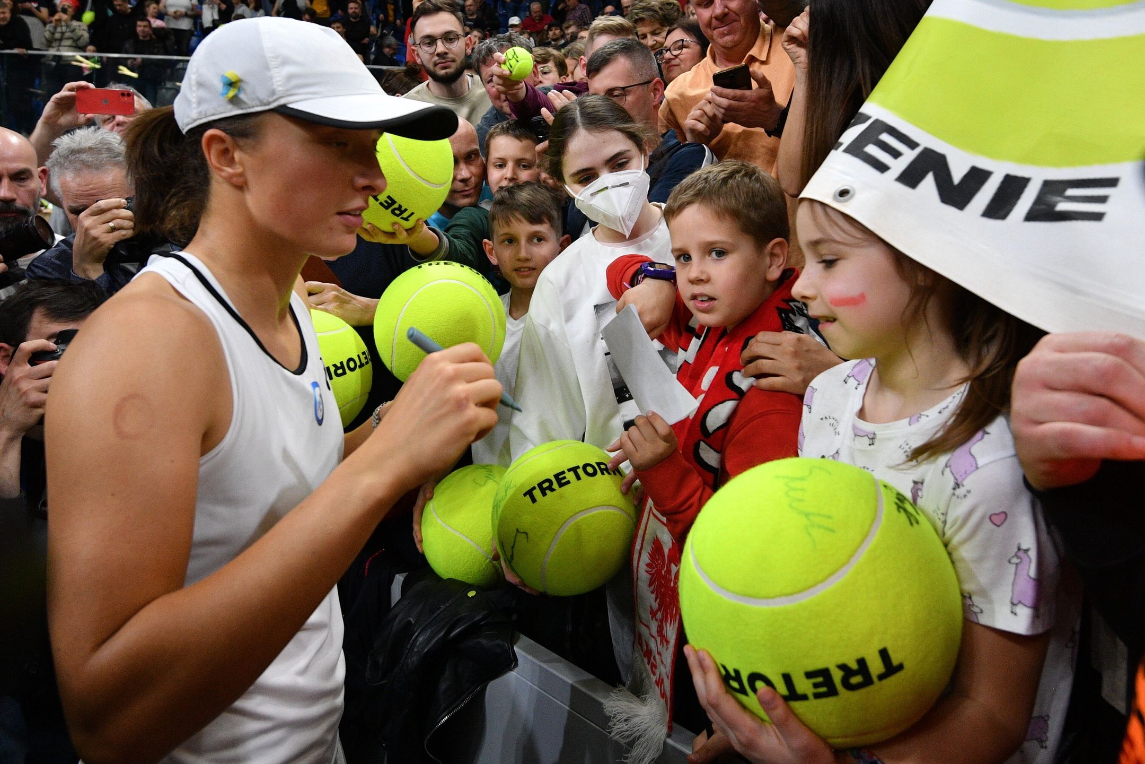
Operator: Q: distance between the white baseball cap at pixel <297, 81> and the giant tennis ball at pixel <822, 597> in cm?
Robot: approximately 65.8cm
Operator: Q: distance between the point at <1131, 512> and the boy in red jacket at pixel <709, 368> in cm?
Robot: approximately 64.1cm
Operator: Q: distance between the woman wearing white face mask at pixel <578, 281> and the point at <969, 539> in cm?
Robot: approximately 91.7cm
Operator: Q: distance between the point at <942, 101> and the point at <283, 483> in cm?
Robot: approximately 68.2cm
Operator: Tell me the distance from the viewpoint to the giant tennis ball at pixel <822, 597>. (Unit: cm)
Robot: approximately 99.5cm
